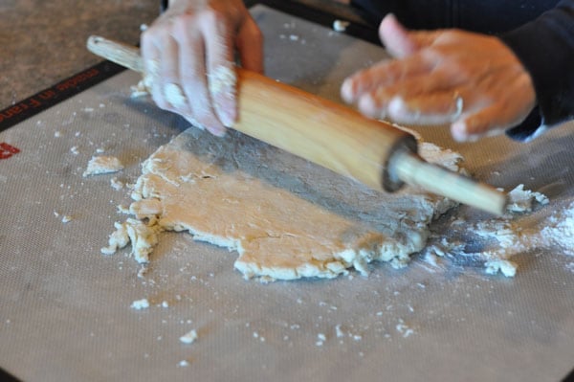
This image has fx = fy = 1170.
Exceeds 0.9 in in width: the wooden rolling pin at <331, 134>? Reply YES or NO.
YES

Width across the dough crumb at <524, 199>, please. In inches, please.
1.0

Sanity check: how long is the wooden rolling pin at <331, 134> really? In inches, please.
14.5

